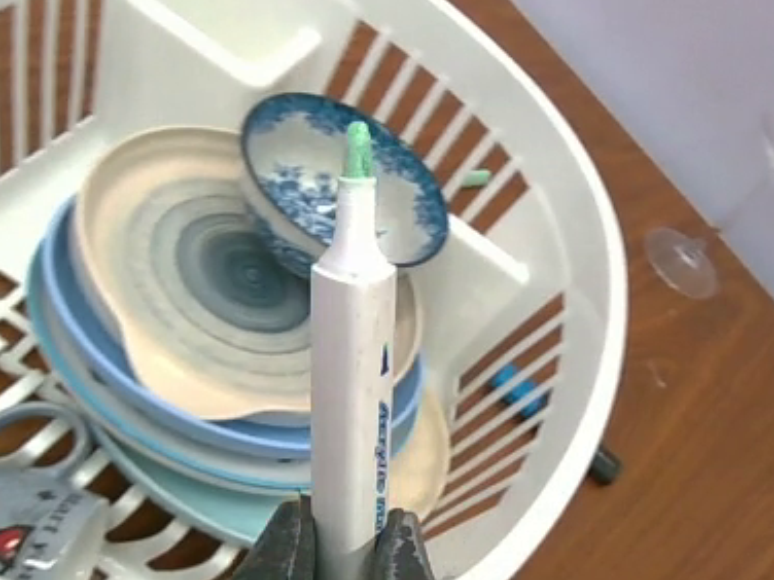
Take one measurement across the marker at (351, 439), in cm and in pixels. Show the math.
Real size: about 1.2 cm
Opposite edges: (311, 439), (390, 439)
Apparent size = 390 - 311 = 79 px
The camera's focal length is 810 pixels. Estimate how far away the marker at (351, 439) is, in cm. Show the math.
Depth = focal length * real size / apparent size = 810 * 1.2 / 79 = 12.3 cm
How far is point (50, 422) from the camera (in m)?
0.350
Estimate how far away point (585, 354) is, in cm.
37.3
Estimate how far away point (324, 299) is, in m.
0.115
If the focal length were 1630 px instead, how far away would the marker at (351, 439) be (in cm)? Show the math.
Depth = focal length * real size / apparent size = 1630 * 1.2 / 79 = 24.8 cm
